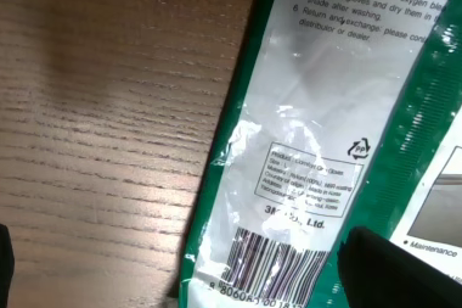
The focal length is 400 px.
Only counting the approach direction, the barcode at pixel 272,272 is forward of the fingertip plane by 4.2 centimetres.
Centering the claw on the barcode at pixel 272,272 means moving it 4.0 centimetres right and 5.6 centimetres down.
